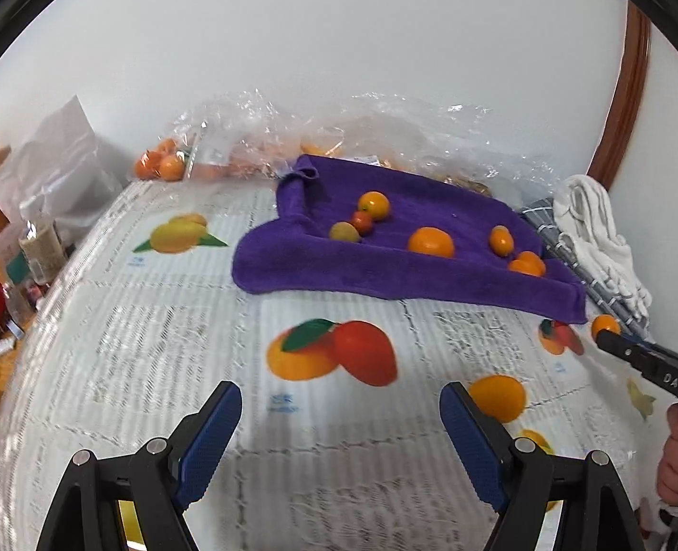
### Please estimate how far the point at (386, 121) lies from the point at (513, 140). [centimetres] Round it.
The straight-line distance between the point at (386, 121) and the point at (513, 140) is 30 cm.

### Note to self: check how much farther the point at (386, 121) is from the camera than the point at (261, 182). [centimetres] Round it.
Along the depth axis, the point at (386, 121) lies beyond the point at (261, 182) by 7 cm.

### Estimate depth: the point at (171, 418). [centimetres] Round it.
In camera coordinates, the point at (171, 418) has a depth of 12 cm.

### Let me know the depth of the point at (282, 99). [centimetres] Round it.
The photo places the point at (282, 99) at a depth of 41 cm.

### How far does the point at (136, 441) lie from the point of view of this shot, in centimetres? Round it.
The photo places the point at (136, 441) at a depth of 11 cm.

